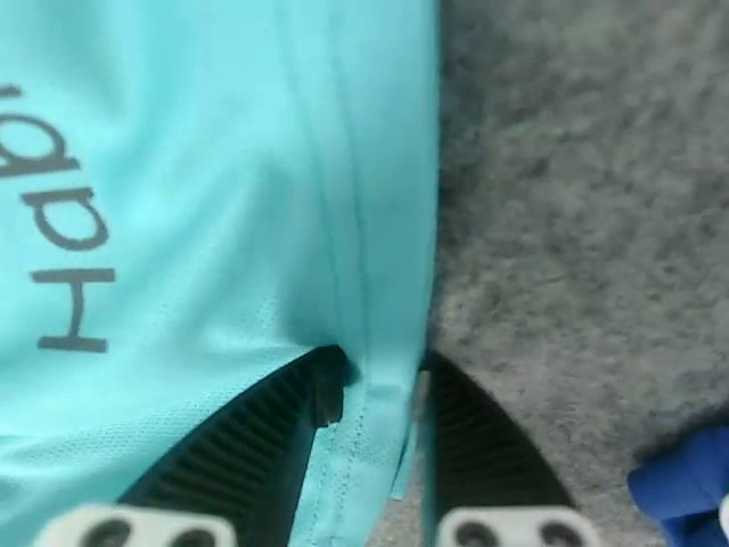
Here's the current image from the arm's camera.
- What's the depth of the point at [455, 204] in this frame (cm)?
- ~10.1 cm
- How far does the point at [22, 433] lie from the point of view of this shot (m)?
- ~0.139 m
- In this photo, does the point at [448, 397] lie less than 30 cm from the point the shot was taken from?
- Yes
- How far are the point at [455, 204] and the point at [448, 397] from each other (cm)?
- ~4.0 cm
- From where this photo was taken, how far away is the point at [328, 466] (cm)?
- ~13.8 cm
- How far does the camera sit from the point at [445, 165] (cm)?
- ~9.7 cm
